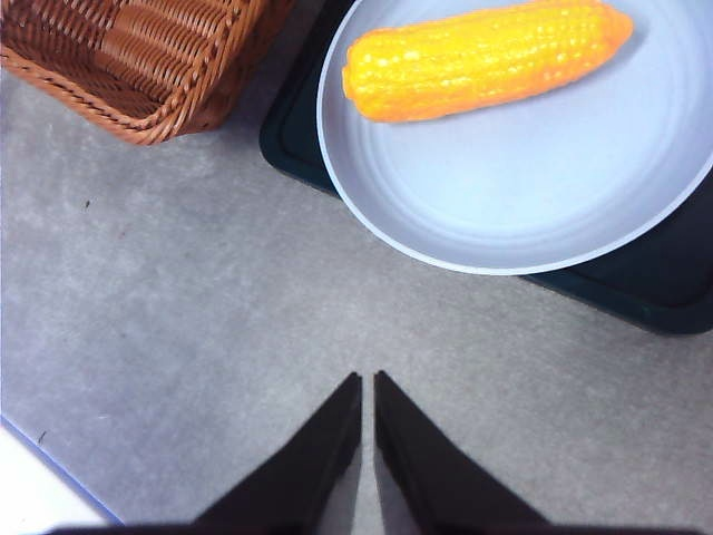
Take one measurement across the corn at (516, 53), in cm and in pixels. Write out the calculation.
Real size: about 13.8 cm
Edge pixels: (343, 85), (632, 32)
Apparent size = sqrt((632 - 343)^2 + (85 - 32)^2) = 294 px
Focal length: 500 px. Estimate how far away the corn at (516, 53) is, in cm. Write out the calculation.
Depth = focal length * real size / apparent size = 500 * 13.8 / 294 = 23.5 cm
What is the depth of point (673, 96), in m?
0.24
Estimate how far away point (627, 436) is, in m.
0.22
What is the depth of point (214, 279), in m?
0.31
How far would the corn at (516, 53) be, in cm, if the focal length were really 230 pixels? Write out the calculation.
Depth = focal length * real size / apparent size = 230 * 13.8 / 294 = 10.8 cm
